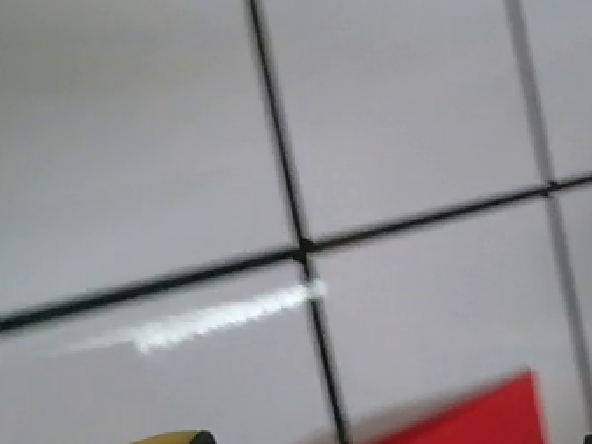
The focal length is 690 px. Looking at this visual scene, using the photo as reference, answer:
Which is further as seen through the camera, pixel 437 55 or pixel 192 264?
pixel 437 55

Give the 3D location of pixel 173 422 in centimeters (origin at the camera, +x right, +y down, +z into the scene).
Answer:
(-2.6, 4.4, 15.8)

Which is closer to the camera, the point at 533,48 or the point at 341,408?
the point at 341,408

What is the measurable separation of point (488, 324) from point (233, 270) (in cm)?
8.6

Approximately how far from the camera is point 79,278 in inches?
5.93

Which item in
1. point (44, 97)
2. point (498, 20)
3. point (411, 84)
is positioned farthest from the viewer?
point (498, 20)

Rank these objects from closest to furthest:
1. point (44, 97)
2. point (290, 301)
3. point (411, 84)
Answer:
point (44, 97) < point (290, 301) < point (411, 84)

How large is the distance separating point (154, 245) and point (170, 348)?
0.023m

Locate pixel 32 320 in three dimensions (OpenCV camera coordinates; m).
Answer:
(-0.052, 0.020, 0.146)

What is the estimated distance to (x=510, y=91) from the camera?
8.71 inches

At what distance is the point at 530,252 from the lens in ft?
0.722

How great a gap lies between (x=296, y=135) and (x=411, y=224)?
0.043m

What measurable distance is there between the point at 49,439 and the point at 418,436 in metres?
0.095

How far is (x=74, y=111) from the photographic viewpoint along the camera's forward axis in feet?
0.501

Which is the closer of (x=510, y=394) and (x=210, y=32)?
(x=210, y=32)

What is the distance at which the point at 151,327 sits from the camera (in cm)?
15.7

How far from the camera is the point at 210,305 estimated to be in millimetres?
164

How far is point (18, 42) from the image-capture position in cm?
14.9

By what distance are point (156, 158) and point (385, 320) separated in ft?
0.244

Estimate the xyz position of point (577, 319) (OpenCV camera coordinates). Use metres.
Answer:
(0.097, 0.034, 0.229)

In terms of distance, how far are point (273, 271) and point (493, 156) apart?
0.285 ft

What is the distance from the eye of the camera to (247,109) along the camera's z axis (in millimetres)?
173

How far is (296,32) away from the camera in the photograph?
0.596ft
